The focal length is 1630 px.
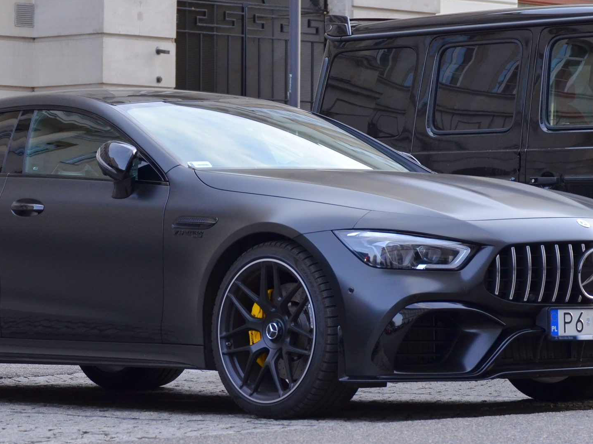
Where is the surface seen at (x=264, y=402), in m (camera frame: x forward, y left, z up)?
(6.35, 0.13, -0.70)

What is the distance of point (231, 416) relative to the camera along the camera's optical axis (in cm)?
666

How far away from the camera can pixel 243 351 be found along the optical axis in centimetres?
646

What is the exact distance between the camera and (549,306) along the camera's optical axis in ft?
20.9

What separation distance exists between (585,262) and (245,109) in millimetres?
1893

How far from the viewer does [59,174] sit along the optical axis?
717 cm

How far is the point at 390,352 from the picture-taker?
6.13m

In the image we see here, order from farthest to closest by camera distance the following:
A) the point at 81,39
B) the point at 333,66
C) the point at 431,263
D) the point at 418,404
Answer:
the point at 81,39
the point at 333,66
the point at 418,404
the point at 431,263

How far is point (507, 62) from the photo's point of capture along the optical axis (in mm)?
9753

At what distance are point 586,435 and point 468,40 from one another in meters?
4.60

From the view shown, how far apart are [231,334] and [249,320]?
0.35 ft

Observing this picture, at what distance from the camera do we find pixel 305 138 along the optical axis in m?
7.40

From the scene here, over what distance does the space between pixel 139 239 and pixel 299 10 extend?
13999 mm

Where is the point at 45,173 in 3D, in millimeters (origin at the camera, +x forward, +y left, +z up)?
(7209, 1115, 217)

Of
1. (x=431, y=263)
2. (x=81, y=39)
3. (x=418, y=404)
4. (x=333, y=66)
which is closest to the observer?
(x=431, y=263)

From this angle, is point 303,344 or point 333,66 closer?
point 303,344

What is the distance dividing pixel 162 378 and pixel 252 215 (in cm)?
191

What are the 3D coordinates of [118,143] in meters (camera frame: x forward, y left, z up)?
(6.78, 0.74, 0.33)

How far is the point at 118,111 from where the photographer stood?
7172mm

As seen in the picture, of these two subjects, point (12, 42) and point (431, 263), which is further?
point (12, 42)

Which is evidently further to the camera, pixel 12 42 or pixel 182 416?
pixel 12 42

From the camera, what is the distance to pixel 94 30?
21.4 m

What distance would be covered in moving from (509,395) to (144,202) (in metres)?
2.16
